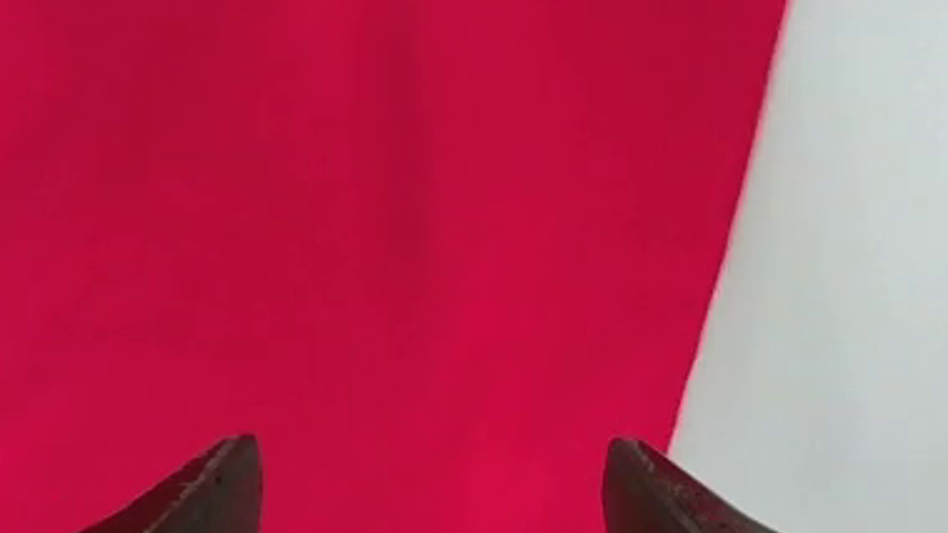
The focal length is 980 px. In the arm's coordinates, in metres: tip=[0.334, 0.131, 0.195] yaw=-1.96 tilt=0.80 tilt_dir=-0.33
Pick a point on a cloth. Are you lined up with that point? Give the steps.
Cloth: at (186, 91)
Spot straight below the gripper: (471, 349)
Error right in the picture ≈ -0.090 m
Error up in the picture ≈ 0.085 m
Picture right, in the arm's axes = (cos(yaw), sin(yaw)) = (cos(-1.96), sin(-1.96)) = (-0.379, -0.925)
Picture up, in the arm's axes = (-sin(yaw), cos(yaw)) = (0.925, -0.379)
Move = error right * picture right + error up * picture up = -0.090 * (-0.379, -0.925) + 0.085 * (0.925, -0.379) = (0.113, 0.051) m
New position = tip + move = (0.334, 0.131) + (0.113, 0.051) = (0.447, 0.182) m
Distance to move = sqrt(0.113^2 + 0.051^2) = 0.124 m
Lined up (within 0.02 m)? 0.124 >= 0.02, so no
